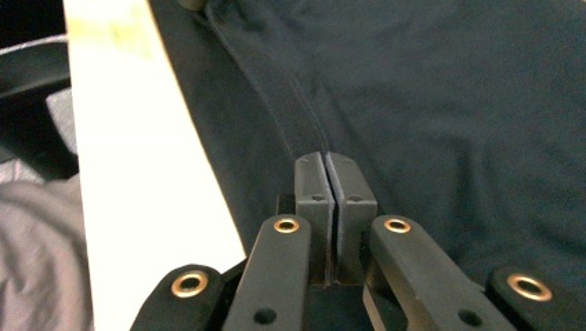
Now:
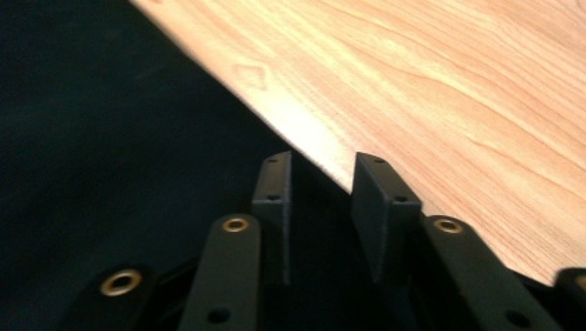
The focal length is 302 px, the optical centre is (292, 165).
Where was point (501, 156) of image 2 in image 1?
out of view
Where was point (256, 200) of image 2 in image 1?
on the gripper
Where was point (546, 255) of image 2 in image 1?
out of view
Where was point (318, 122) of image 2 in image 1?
out of view
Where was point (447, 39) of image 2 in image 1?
out of view
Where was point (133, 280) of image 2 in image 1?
on the gripper
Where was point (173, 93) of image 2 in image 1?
out of view
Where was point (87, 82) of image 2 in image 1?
out of view
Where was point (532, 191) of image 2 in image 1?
out of view
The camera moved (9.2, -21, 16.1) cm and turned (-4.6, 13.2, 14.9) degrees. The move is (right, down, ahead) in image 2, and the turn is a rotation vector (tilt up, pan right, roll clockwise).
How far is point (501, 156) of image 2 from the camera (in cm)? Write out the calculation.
In image 1: out of view, so can't triangulate
Depth ≈ 13.0 cm
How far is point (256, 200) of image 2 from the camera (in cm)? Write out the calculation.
In image 1: it moves with the camera, so can't triangulate
Depth ≈ 7.2 cm
